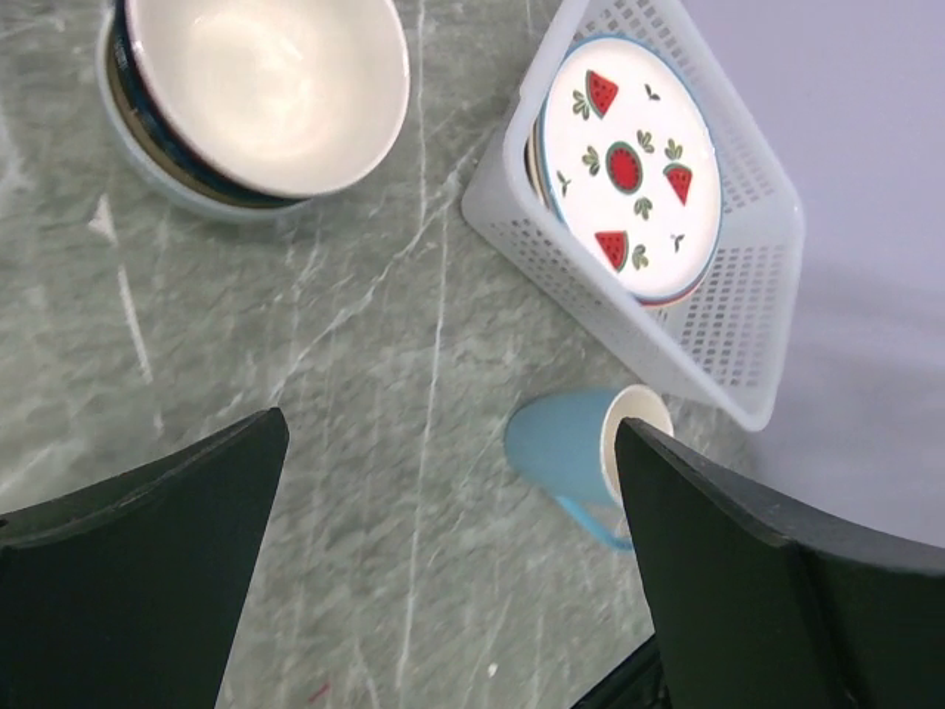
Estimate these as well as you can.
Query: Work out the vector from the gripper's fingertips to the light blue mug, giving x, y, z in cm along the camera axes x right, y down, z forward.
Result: (6.8, 3.4, 23.8)
